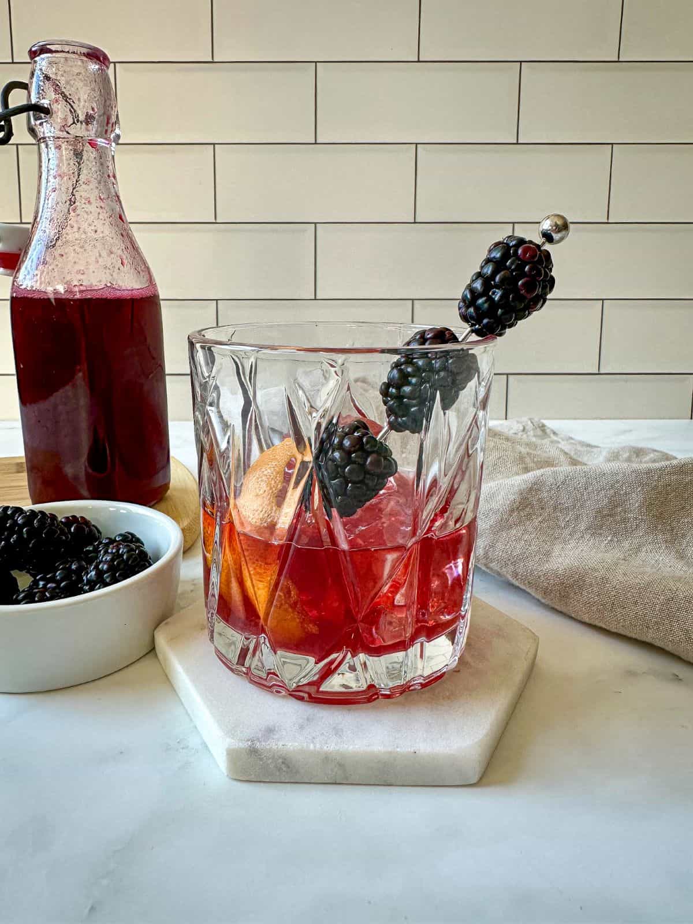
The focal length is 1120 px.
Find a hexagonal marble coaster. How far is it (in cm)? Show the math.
Location: (354, 733)
Opposite edges: (190, 714), (512, 711)
Apparent span = sqrt((512 - 190)^2 + (714 - 711)^2) = 322 px
Actual span: about 8.7 cm
Depth = focal length * actual span / apparent span = 1120 * 8.7 / 322 = 30.3 cm
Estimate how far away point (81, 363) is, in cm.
41.0
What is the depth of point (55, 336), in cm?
40.7
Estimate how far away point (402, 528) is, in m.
0.305
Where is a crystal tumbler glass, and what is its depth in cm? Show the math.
Location: (330, 513)
Opposite edges: (332, 324), (344, 701)
Apparent span = sqrt((344 - 332)^2 + (701 - 324)^2) = 377 px
Actual span: about 10.3 cm
Depth = focal length * actual span / apparent span = 1120 * 10.3 / 377 = 30.6 cm
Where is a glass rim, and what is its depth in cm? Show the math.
Location: (295, 349)
Opposite edges: (187, 335), (495, 340)
Apparent span = sqrt((495 - 187)^2 + (340 - 335)^2) = 308 px
Actual span: about 8.3 cm
Depth = focal length * actual span / apparent span = 1120 * 8.3 / 308 = 30.2 cm
